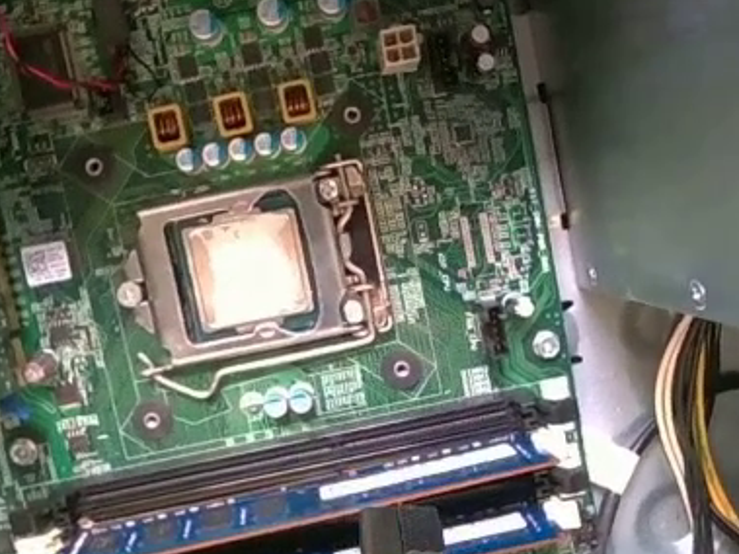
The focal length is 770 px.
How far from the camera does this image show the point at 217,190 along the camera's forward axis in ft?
0.718

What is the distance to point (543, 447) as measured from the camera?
209 millimetres

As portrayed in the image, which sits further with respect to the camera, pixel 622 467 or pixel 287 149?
pixel 622 467

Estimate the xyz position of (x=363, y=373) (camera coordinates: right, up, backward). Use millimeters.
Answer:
(-2, -28, -227)

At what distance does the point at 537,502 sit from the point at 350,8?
0.149 metres

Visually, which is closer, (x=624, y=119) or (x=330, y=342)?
(x=624, y=119)

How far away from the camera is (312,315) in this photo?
8.68 inches

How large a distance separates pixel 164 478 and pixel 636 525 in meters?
0.149

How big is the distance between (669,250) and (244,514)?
12.5cm

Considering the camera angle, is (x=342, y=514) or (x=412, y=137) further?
(x=412, y=137)

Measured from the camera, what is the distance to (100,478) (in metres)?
0.222

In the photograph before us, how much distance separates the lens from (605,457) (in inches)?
9.32

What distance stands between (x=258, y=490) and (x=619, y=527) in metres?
0.117

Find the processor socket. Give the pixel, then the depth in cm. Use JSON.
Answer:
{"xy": [246, 277], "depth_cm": 21.7}

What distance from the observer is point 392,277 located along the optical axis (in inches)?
8.89

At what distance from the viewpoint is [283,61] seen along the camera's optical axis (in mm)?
219

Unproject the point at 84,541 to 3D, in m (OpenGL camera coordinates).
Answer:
(-0.077, -0.071, -0.203)

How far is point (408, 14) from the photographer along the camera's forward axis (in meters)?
0.221
